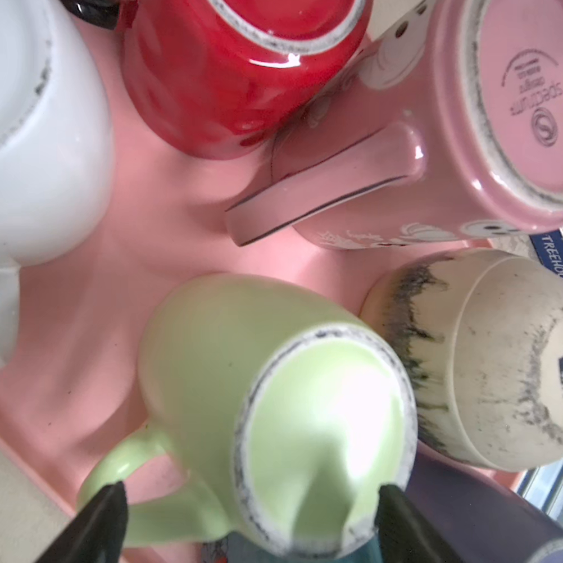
If the camera were pointing due south, would the green mug be west or east of the green handle? Answer: West.
Which side edge of the frame is the green handle farthest from: left or right? Answer: Right.
If each object's y is its pixel distance from the top edge of the image, which is farther from zero, the green handle or the green mug? Answer: The green handle.
Where would the pink tray at x=54, y=407 land, top or bottom, once the image is given a quarter-turn clockwise? Answer: Top.
